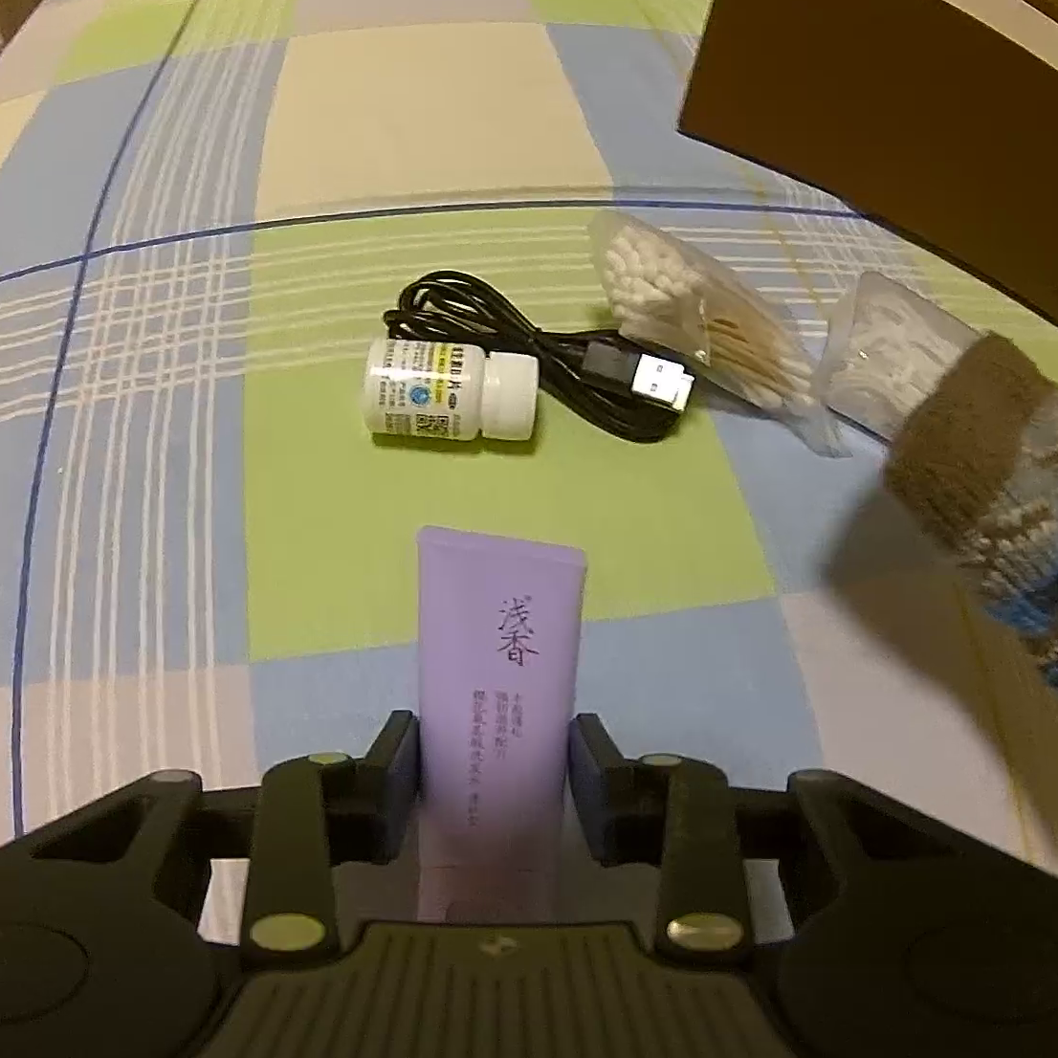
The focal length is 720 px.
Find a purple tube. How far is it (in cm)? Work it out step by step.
Location: (497, 601)
Edges: (421, 724), (567, 724)
Span in the image = 567 - 421 = 146 px
Physical span ≈ 2.7 cm
Distance = focal length × physical span / span in the image = 720 × 2.7 / 146 = 13.3 cm
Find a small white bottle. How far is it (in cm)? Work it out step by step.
Location: (439, 389)
Edges: (363, 383), (536, 398)
Span in the image = √((536 - 363)² + (398 - 383)²) = 174 px
Physical span ≈ 4.7 cm
Distance = focal length × physical span / span in the image = 720 × 4.7 / 174 = 19.4 cm
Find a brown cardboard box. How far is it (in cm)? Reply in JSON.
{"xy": [965, 121], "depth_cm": 21.2}
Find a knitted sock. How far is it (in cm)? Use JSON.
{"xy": [1007, 472], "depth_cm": 13.0}
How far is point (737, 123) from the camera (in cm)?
27.1
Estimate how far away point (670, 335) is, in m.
0.190
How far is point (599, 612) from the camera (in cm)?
19.2
